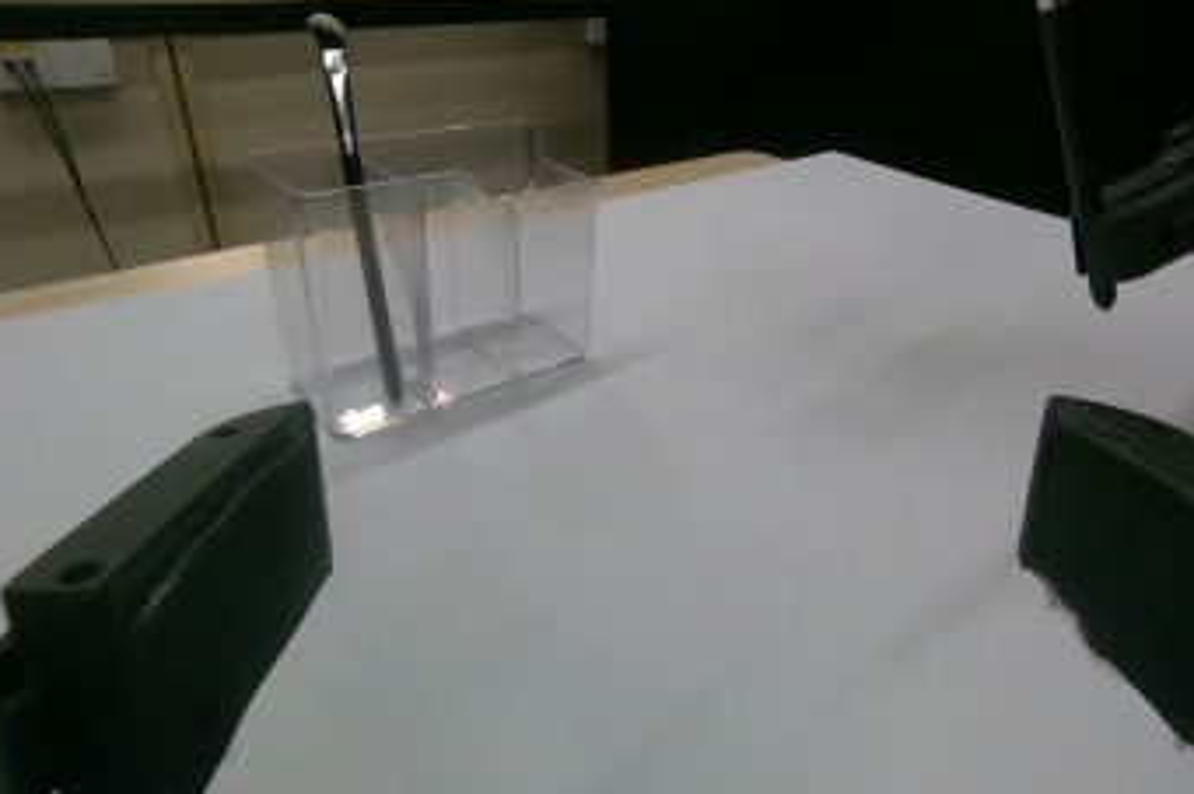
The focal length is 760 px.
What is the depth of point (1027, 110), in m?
1.06
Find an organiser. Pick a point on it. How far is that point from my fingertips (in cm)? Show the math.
Where the fingertips would meet: at (665, 431), depth ≈ 11.4 cm
Organiser: at (470, 211), depth ≈ 28.7 cm
Ahead = object depth - fingertip depth = 28.7 - 11.4 = 17.3 cm
Right of the fingertips ≈ -5.8 cm
Down from the fingertips ≈ -7.2 cm
Total distance = sqrt(ahead^2 + right^2 + down^2) = sqrt(17.3^2 + (-5.8)^2 + (-7.2)^2) = 19.6 cm
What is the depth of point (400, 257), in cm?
27.8
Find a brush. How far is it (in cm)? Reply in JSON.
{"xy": [327, 29], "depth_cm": 29.2}
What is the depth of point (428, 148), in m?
0.33
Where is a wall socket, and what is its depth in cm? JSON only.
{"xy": [71, 64], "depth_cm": 117.0}
